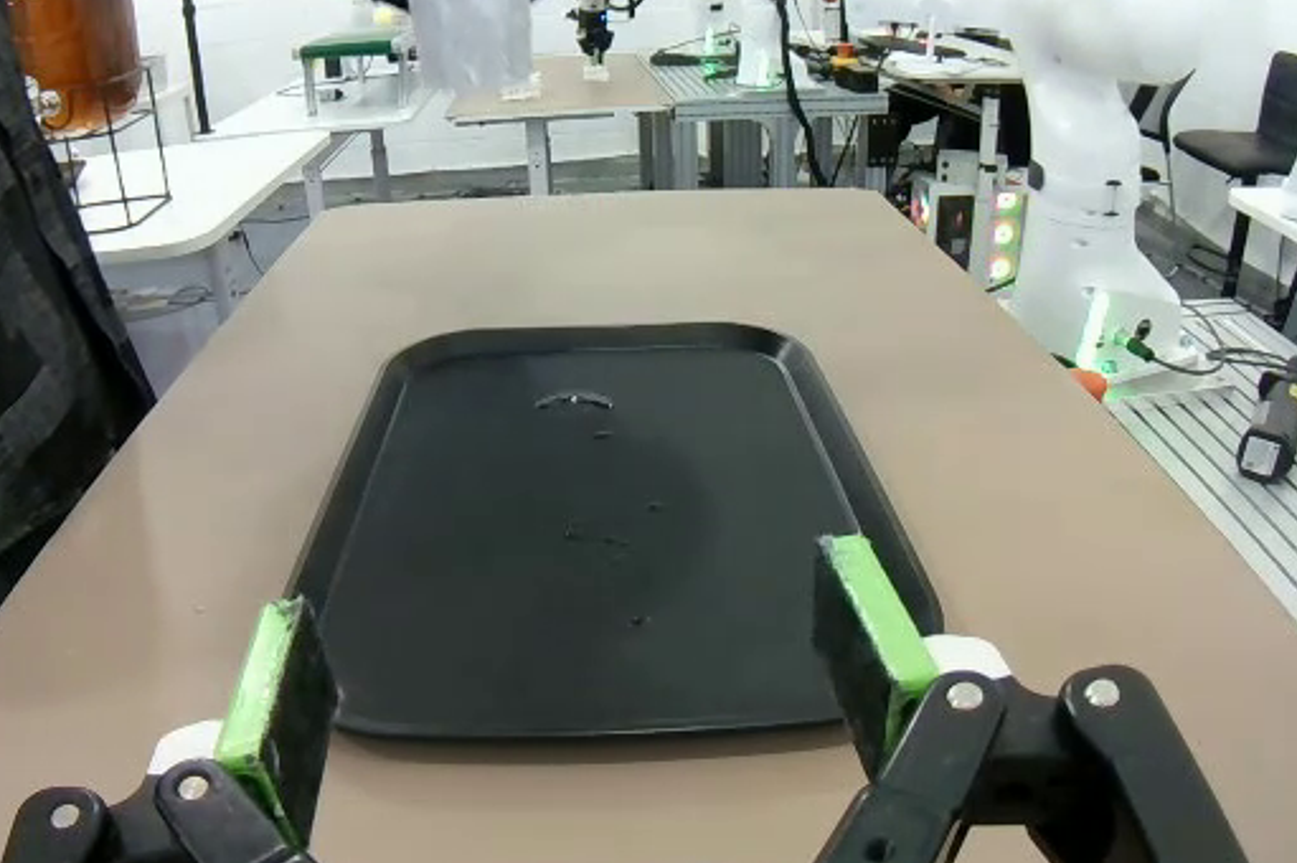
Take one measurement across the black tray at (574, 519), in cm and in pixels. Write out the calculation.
Actual span ≈ 26.6 cm
Edge pixels: (311, 541), (898, 522)
Span in the image = √((898 - 311)² + (541 - 522)²) = 587 px
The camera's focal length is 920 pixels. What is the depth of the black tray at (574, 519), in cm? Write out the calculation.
Depth = focal length · actual span / span in the image = 920 · 26.6 / 587 = 41.7 cm
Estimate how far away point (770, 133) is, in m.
2.44
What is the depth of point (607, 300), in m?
0.67
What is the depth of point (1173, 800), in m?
0.07
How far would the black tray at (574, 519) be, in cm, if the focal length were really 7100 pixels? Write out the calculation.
Depth = focal length · actual span / span in the image = 7100 · 26.6 / 587 = 321.7 cm
